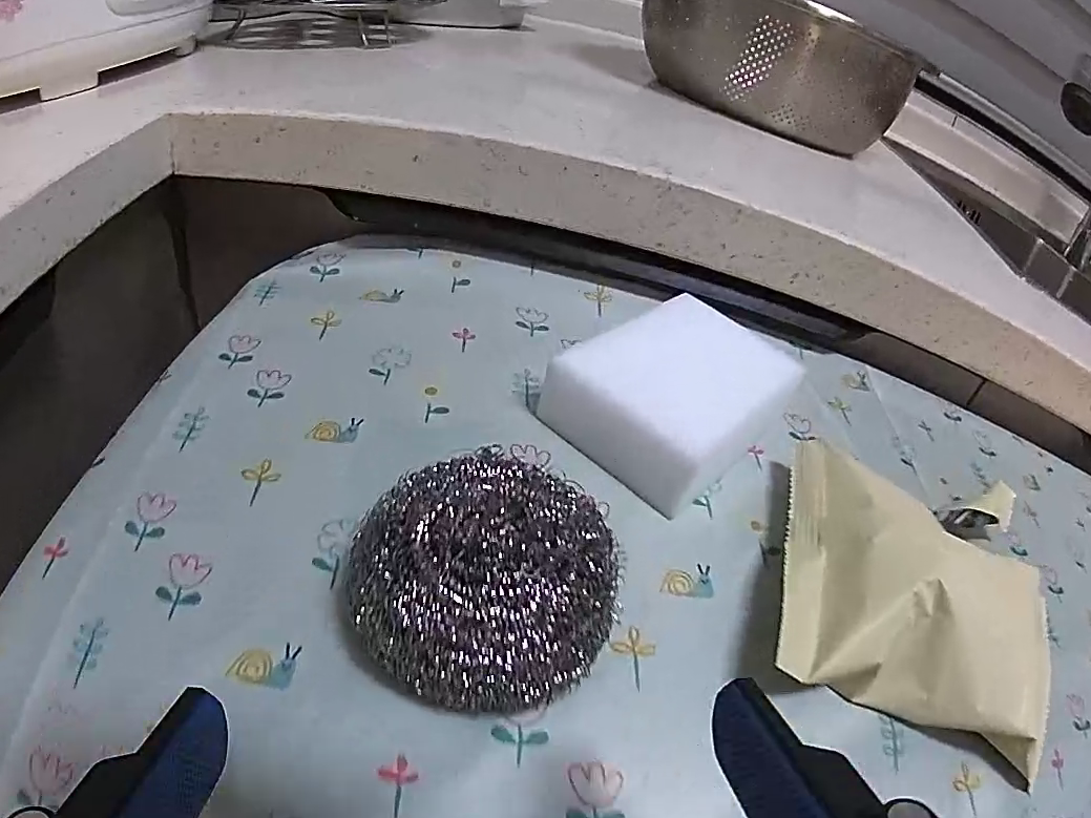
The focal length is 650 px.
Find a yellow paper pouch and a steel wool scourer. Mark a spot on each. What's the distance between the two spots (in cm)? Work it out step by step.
Yellow paper pouch: at (915, 610), depth ~ 16.2 cm
Steel wool scourer: at (484, 594), depth ~ 15.7 cm
Gap across the image ~ 13.4 cm
Depth gap = 16.2 - 15.7 = 0.5 cm
Total distance = sqrt(gap across the image**2 + depth gap**2) = sqrt(13.4**2 + 0.5**2) = 13.4 cm
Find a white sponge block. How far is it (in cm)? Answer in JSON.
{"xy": [673, 400], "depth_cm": 21.9}
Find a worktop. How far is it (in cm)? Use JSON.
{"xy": [358, 127], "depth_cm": 27.1}
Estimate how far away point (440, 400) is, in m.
0.252
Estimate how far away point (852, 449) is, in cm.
26.2
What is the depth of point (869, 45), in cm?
30.4
